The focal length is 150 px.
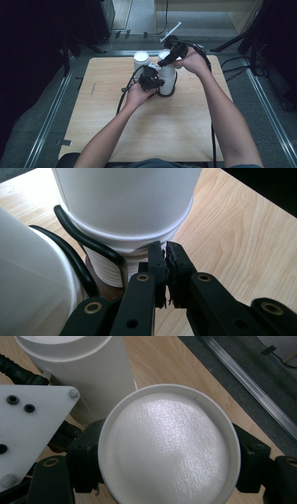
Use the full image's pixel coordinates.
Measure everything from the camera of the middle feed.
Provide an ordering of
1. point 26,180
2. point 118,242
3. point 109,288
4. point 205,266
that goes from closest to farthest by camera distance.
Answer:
point 118,242 < point 109,288 < point 205,266 < point 26,180

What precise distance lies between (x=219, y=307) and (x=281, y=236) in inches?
13.78

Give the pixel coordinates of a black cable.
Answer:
[87,241]

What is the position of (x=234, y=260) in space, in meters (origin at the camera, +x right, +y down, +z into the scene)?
(0.148, 0.015, 0.260)

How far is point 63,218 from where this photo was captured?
0.10 metres

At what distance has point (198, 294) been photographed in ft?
0.20

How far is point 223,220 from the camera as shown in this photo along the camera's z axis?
0.973 ft

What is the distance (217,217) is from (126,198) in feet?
0.88

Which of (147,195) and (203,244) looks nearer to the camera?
(147,195)

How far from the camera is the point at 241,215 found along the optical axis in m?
0.31

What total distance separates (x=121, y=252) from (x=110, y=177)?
0.04m

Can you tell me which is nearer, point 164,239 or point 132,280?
point 132,280

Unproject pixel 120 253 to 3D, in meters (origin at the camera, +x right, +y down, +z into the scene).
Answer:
(-0.018, 0.001, 0.098)

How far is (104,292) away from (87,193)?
146 mm

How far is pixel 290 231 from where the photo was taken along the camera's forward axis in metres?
0.31

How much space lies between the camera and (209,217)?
0.965 feet

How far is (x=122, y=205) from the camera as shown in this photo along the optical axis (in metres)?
0.08

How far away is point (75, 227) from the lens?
0.10 meters
